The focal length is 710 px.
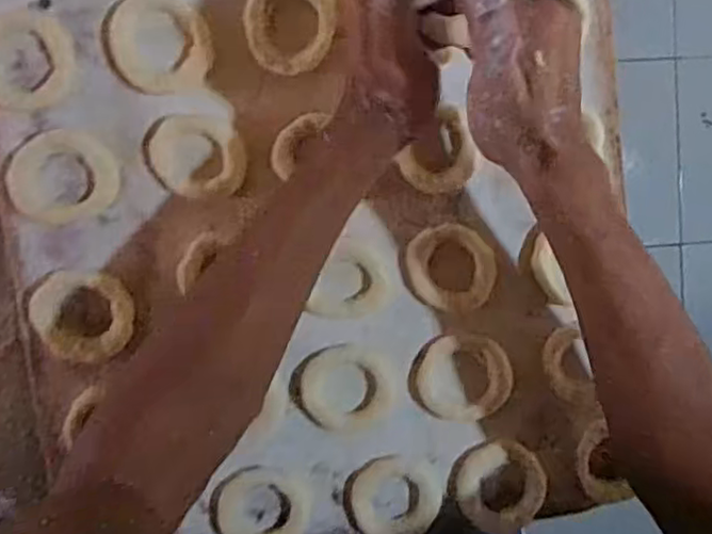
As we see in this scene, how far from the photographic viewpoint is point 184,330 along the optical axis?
1.564 ft

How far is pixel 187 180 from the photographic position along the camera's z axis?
0.488 meters

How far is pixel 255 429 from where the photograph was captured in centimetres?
50.9

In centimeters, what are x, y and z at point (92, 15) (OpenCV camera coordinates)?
(-16.8, -16.2, 48.0)

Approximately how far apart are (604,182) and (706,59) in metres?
1.229

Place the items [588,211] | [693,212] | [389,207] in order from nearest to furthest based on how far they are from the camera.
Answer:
[588,211], [389,207], [693,212]

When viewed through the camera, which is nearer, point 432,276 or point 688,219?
point 432,276

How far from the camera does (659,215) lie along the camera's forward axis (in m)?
1.488

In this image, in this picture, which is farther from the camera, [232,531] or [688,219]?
[688,219]

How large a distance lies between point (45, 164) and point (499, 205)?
29.9 centimetres

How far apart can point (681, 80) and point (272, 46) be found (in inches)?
47.30

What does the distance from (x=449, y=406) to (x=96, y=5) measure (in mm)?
355

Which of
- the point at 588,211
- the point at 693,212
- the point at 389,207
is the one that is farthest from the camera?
the point at 693,212

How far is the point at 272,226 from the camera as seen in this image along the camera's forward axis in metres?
0.448

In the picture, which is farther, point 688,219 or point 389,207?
point 688,219

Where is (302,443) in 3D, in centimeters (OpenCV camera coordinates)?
(-3.6, 12.3, 51.0)

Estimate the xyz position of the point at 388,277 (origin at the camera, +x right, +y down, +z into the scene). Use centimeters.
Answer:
(2.3, 0.7, 49.4)

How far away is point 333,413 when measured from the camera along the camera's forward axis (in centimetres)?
50.6

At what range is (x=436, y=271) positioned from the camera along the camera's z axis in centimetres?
49.1

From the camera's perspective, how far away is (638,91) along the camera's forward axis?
1.460 metres

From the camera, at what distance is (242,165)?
0.488 meters

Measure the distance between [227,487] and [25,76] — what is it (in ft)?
0.999

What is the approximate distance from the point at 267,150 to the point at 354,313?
0.412 ft
